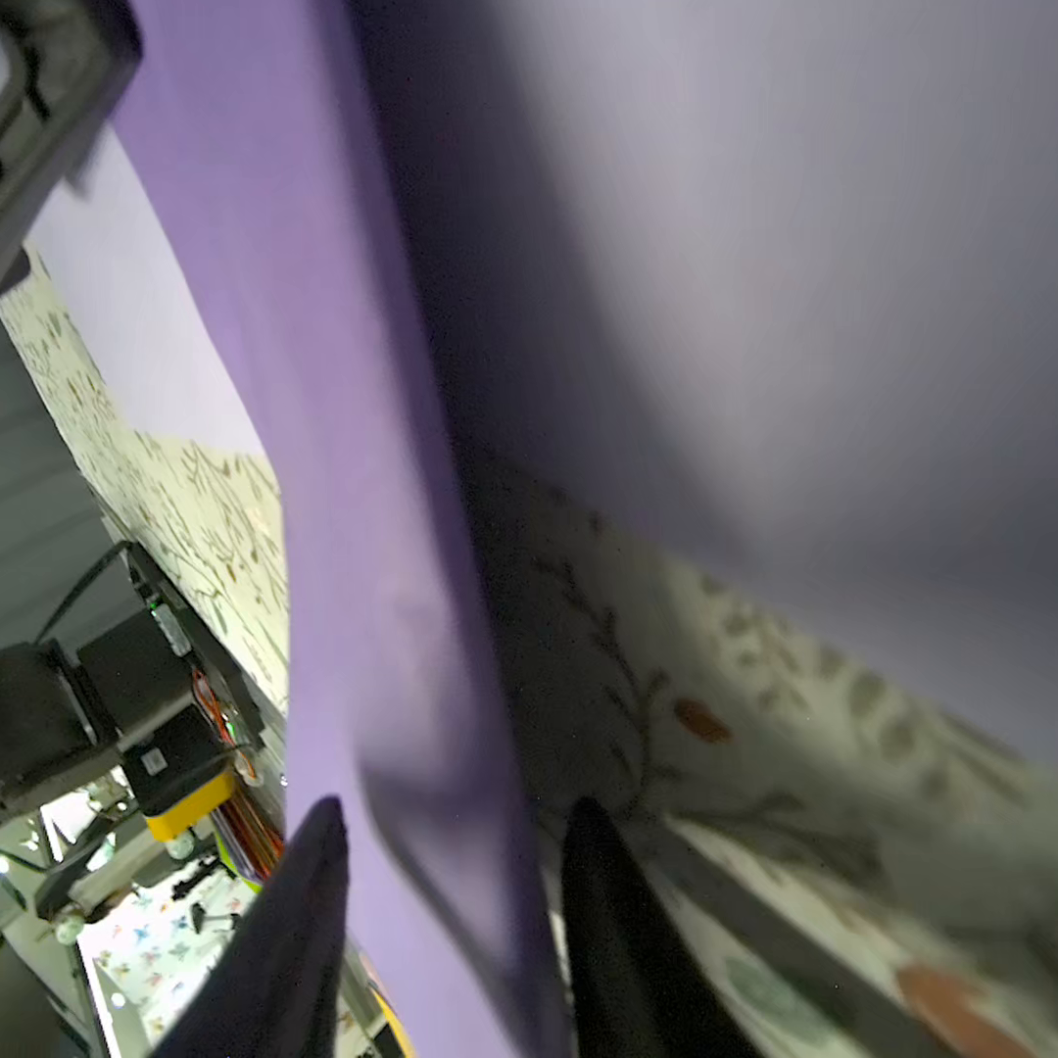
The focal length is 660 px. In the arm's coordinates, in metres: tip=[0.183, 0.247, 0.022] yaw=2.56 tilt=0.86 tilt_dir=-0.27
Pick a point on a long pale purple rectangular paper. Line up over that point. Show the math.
Long pale purple rectangular paper: at (383, 737)
Where the gripper would land: (467, 835)
Gap right in the picture ≈ -0.016 m
Gap up in the picture ≈ 0.006 m
Picture right, in the arm's axes = (cos(yaw), sin(yaw)) = (cos(2.56), sin(2.56)) = (-0.836, 0.549)
Picture up, in the arm's axes = (-sin(yaw), cos(yaw)) = (-0.549, -0.836)
Move = gap right × picture right + gap up × picture up = -0.016 × (-0.836, 0.549) + 0.006 × (-0.549, -0.836) = (0.010, -0.014) m
New position = tip + move = (0.183, 0.247) + (0.010, -0.014) = (0.193, 0.233) m
Length of the move = √(0.010² + (-0.014)²) = 0.017 m
Lined up already (within 0.02 m)? 0.017 < 0.02, so yes
